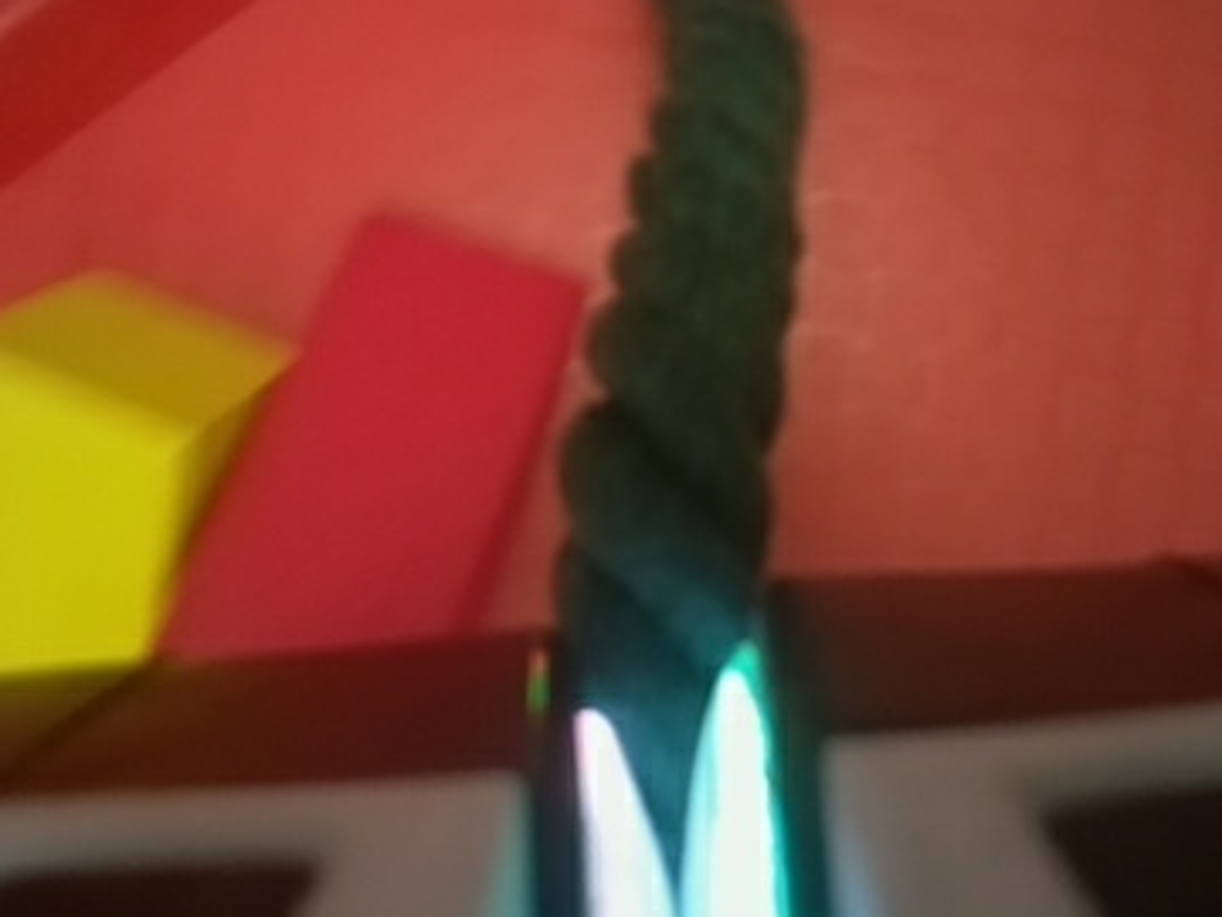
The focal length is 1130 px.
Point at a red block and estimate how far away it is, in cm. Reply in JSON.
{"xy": [368, 500], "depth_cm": 12.7}
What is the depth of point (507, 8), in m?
0.143
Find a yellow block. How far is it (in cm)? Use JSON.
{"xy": [89, 412], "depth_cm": 11.9}
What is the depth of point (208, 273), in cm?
14.2
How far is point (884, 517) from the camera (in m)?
0.141
